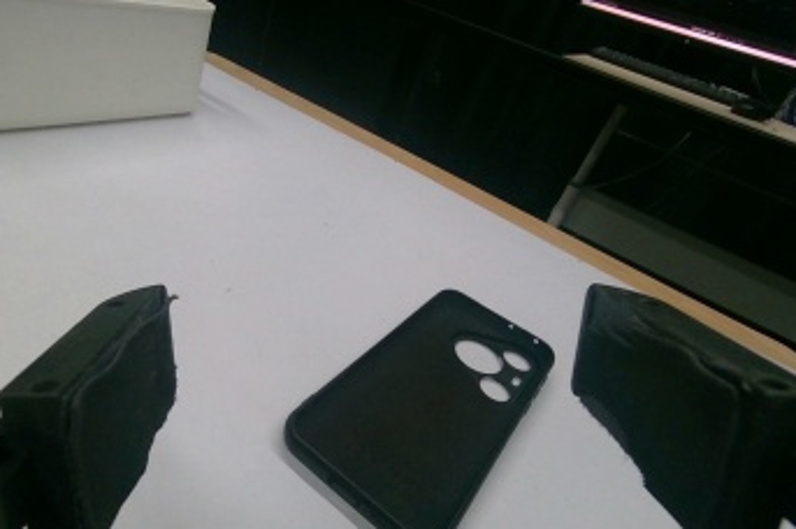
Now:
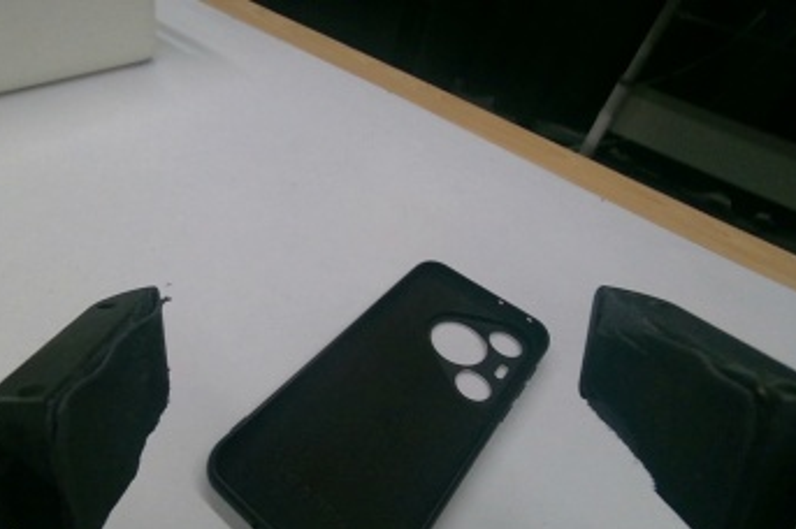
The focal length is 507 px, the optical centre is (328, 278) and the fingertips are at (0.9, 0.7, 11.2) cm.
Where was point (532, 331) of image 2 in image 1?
[538, 351]
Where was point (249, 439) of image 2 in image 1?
[317, 412]
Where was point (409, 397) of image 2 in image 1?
[444, 394]
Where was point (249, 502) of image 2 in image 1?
[327, 459]
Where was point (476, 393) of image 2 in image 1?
[498, 395]
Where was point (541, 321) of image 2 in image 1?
[546, 342]
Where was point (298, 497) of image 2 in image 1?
[364, 460]
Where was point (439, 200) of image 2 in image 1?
[448, 246]
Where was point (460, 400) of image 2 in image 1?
[485, 399]
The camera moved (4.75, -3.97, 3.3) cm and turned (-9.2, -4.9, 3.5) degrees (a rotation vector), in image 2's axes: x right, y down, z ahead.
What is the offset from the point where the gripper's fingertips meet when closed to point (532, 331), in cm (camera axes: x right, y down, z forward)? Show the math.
Same point in image 1: (538, 351)
Lens distortion: small
Corrected for the turn = (538, 351) rotated by (9.2, 4.9, -3.5) degrees = (591, 256)
Disparity in y = 256 - 331 = -75 px
Pixels from centre = 256 - 278 = -22 px
Depth = (focal length * move down - pixels from centre * move ahead) / disparity = (507 * (-3.97) - (-22) * 3.3) / (-75) = (-2012.79 - (-72.6)) / (-75) = -1940.19 / (-75) = 25.9 cm
Right of the camera = (x - centre x) * depth / focal length = (532 - 328) * 25.9 / 507 = 10.4 cm
Down from the camera = (y - centre y) * depth / focal length = (331 - 278) * 25.9 / 507 = 2.7 cm
From the fingertips = (right, down, depth) - fingertips = (10.4, 2.7, 25.9) - (0.9, 0.7, 11.2) = (9.5, 2.0, 14.7) cm
Between the fingers? no
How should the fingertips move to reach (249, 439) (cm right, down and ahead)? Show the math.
Same point in image 1: (317, 412)
Lens distortion: small
Corrected for the turn = (317, 412) rotated by (9.2, 4.9, -3.5) degrees = (366, 327)
Disparity in x = 366 - 249 = 117 px
Pixels from centre = 366 - 328 = 38 px
Depth = (focal length * move right - pixels from centre * move ahead) / disparity = (507 * 4.75 - 38 * 3.3) / 117 = (2408.25 - 125.4) / 117 = 2282.85 / 117 = 19.5 cm
Right of the camera = (x - centre x) * depth / focal length = (249 - 328) * 19.5 / 507 = -3.0 cm
Down from the camera = (y - centre y) * depth / focal length = (439 - 278) * 19.5 / 507 = 6.2 cm
From the fingertips = (right, down, depth) - fingertips = (-3.0, 6.2, 19.5) - (0.9, 0.7, 11.2) = (-3.9, 5.5, 8.3) cm
Between the fingers? no
